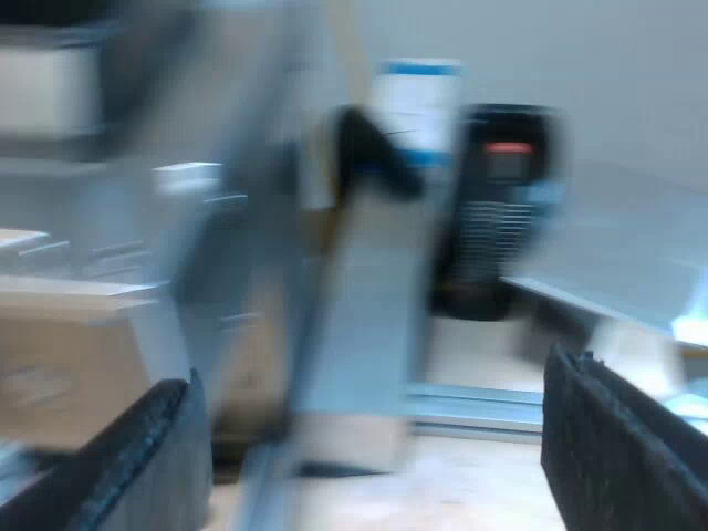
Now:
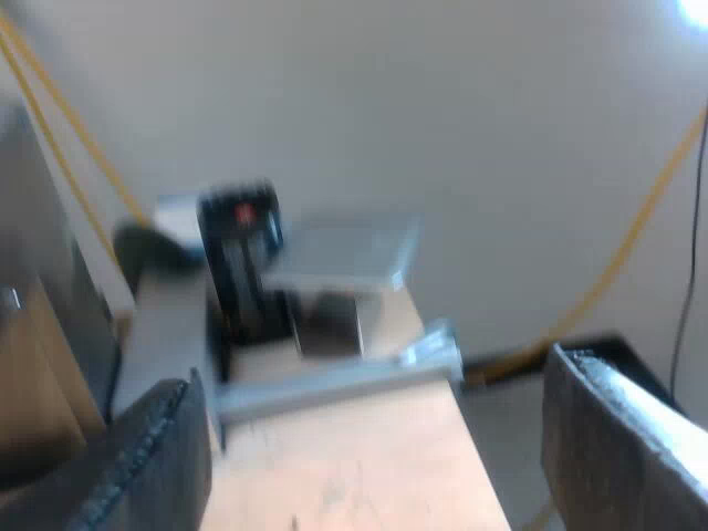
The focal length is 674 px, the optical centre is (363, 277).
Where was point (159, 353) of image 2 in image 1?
[363, 324]
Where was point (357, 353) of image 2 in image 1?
hidden
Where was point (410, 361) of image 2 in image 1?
hidden
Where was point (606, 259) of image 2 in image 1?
out of view
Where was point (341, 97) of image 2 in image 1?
out of view
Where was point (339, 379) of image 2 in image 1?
hidden
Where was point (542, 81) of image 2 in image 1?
out of view
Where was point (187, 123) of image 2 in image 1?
out of view
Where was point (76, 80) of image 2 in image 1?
out of view
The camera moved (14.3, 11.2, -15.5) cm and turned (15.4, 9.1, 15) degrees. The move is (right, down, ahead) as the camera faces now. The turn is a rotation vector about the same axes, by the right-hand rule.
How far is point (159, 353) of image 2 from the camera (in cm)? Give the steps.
In image 1: (363, 324)
Lens distortion: small
Without the rotation = (363, 324) rotated by (-15.4, -9.1, -15) degrees = (291, 527)
Disparity in y = 527 - 353 = 174 px
Pixels from centre = 527 - 277 = 250 px
Depth = (focal length * move down - pixels from centre * move ahead) / disparity = (674 * 11.2 - 250 * (-15.5)) / 174 = (7548.8 - (-3875)) / 174 = 11423.8 / 174 = 65.7 cm
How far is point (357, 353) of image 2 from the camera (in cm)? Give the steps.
In image 1: hidden, so can't triangulate
Depth by eye ≈ 71.4 cm
